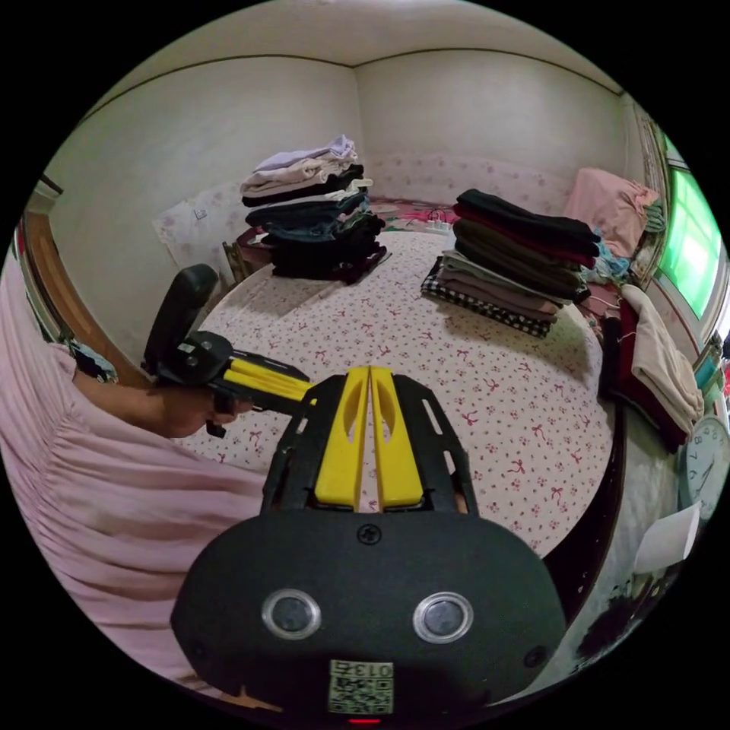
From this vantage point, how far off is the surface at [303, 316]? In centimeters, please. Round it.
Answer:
approx. 59 cm
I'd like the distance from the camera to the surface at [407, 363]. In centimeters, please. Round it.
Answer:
approx. 45 cm
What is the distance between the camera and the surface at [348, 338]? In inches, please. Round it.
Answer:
approx. 20 in
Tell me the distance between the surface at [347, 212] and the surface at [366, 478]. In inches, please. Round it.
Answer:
approx. 28 in
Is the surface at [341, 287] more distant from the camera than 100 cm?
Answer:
no
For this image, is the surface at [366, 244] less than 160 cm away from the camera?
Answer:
yes
